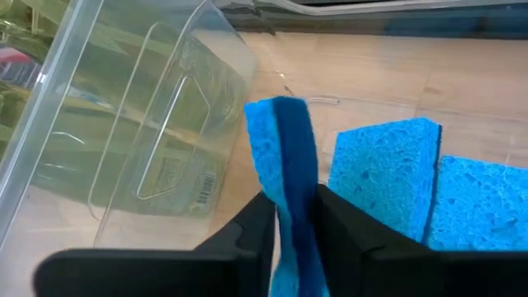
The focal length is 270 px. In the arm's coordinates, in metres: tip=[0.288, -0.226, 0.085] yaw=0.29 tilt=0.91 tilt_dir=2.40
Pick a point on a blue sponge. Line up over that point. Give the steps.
Blue sponge: at (385, 153)
Where the gripper would land: (290, 195)
Error right in the picture ≈ 0.033 m
Error up in the picture ≈ 0.026 m
Picture right, in the arm's axes = (cos(yaw), sin(yaw)) = (cos(0.29), sin(0.29)) = (0.958, 0.286)
Picture up, in the arm's axes = (-sin(yaw), cos(yaw)) = (-0.286, 0.958)
Move = error right × picture right + error up × picture up = 0.033 × (0.958, 0.286) + 0.026 × (-0.286, 0.958) = (0.024, 0.034) m
Goal = tip + move = (0.288, -0.226) + (0.024, 0.034) = (0.312, -0.192) m
Distance to move = √(0.024² + 0.034²) = 0.042 m
Lined up before the move (within 0.02 m)? 0.042 ≥ 0.02, so no
